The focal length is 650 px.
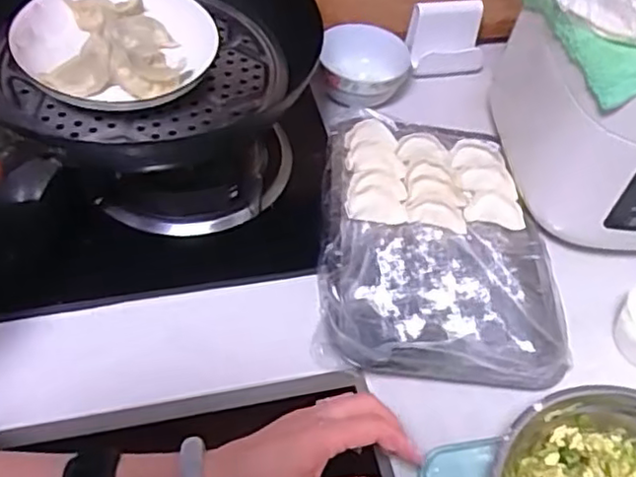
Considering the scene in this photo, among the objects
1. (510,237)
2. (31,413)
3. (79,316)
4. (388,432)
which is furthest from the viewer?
(510,237)

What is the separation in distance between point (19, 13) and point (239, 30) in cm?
20.2

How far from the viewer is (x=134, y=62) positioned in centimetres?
53.7

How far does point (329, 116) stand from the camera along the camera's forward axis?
686 millimetres

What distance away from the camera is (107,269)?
565 millimetres

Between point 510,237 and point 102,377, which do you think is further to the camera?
point 510,237

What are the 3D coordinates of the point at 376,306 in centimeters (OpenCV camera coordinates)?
(5.0, 5.9, 56.0)

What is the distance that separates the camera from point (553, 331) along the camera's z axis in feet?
1.820

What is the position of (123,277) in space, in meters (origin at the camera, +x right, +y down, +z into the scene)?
(-0.170, 0.034, 0.561)

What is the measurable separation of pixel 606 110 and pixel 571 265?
0.575ft

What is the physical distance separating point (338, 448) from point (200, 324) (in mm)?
188

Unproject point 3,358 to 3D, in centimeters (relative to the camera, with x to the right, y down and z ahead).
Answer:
(-25.1, 9.6, 51.0)

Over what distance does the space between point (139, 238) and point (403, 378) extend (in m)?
0.268

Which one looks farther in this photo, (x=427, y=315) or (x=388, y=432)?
(x=427, y=315)

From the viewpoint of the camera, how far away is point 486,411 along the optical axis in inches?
21.42

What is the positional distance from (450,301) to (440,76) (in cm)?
32.3

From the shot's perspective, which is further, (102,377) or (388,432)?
(102,377)

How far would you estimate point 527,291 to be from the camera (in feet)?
1.927

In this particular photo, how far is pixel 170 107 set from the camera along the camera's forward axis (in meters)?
0.552

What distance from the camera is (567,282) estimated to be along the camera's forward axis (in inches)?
24.20

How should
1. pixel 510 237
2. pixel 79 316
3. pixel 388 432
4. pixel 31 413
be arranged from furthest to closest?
pixel 510 237 > pixel 79 316 > pixel 31 413 > pixel 388 432

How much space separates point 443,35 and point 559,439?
472 mm

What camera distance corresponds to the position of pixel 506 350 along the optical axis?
545 millimetres
